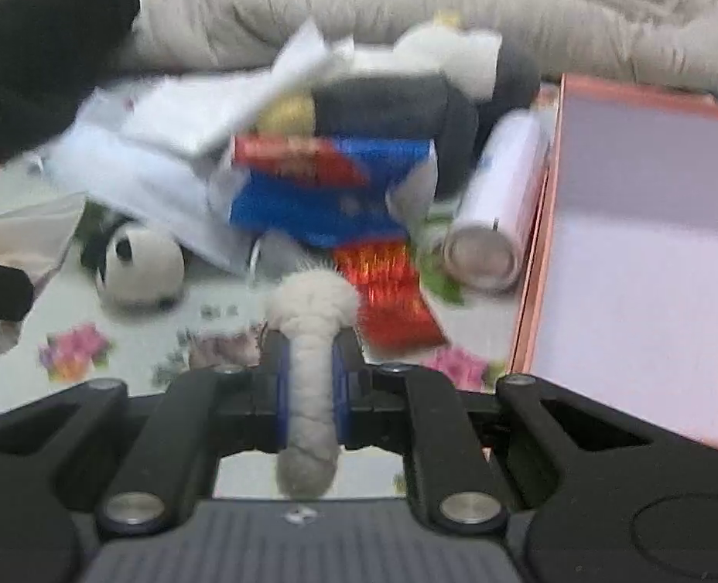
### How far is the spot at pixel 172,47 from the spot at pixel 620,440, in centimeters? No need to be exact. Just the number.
79

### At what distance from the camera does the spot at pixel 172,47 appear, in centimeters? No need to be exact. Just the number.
72

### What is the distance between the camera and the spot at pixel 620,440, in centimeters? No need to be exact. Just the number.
8

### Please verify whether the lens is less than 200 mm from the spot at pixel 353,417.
yes

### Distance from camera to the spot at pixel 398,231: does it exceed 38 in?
no

